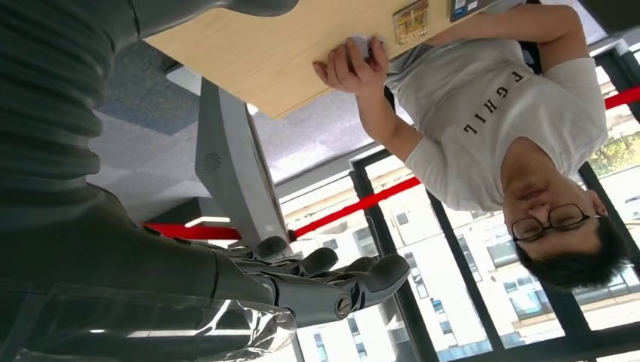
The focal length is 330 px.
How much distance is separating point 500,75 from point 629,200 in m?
3.247

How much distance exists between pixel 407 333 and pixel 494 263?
1130 mm

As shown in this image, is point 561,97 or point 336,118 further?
point 336,118

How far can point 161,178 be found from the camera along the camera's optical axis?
2568 mm

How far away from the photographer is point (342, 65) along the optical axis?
1.803 ft

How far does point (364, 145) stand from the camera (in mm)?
3438

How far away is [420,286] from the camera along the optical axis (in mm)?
3408

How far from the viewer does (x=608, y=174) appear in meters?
3.062

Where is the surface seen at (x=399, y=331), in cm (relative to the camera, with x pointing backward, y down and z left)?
(-349.2, 158.4, -86.5)

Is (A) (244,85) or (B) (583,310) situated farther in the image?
(B) (583,310)

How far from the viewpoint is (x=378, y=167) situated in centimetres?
379.5

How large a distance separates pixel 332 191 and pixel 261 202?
103.70 inches

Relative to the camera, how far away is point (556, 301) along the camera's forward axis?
290.2 cm

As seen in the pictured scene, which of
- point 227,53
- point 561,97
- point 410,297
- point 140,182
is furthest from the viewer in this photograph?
point 410,297

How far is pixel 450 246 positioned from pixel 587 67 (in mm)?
2834

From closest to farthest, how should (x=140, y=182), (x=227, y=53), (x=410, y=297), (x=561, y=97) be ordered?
(x=227, y=53) < (x=561, y=97) < (x=140, y=182) < (x=410, y=297)

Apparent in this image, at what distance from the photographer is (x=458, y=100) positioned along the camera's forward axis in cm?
88.0

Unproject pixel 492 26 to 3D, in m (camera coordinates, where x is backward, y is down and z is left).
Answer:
(-0.765, -0.377, -0.411)

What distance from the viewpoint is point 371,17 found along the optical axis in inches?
20.01

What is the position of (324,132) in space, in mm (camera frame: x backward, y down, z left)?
(-2779, -449, -46)

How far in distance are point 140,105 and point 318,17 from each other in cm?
153.2

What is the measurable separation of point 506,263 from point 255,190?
2.872m
